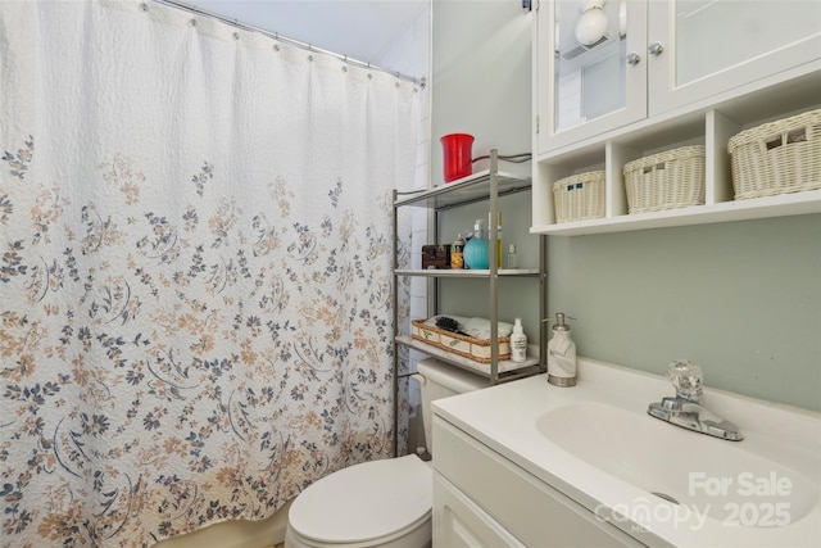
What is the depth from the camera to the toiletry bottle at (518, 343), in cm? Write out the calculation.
Edge pixels: (518, 317), (518, 363)
Physical size across the view ≈ 14.2 cm
Apparent size = 363 − 317 = 46 px
Focal length ≈ 350 px
Depth = focal length × physical size / apparent size = 350 × 14.2 / 46 = 108.0 cm
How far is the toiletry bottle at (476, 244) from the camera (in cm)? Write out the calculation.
Edge pixels: (476, 219), (476, 269)
Physical size across the view ≈ 17.4 cm
Apparent size = 269 − 219 = 50 px
Depth = focal length × physical size / apparent size = 350 × 17.4 / 50 = 121.8 cm
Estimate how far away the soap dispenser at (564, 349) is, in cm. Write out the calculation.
Edge pixels: (562, 312), (562, 387)
Physical size across the view ≈ 21.1 cm
Apparent size = 387 − 312 = 75 px
Depth = focal length × physical size / apparent size = 350 × 21.1 / 75 = 98.5 cm
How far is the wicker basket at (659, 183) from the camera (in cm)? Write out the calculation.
Edge pixels: (624, 179), (705, 179)
Physical size across the view ≈ 16.5 cm
Apparent size = 705 − 624 = 81 px
Depth = focal length × physical size / apparent size = 350 × 16.5 / 81 = 71.3 cm
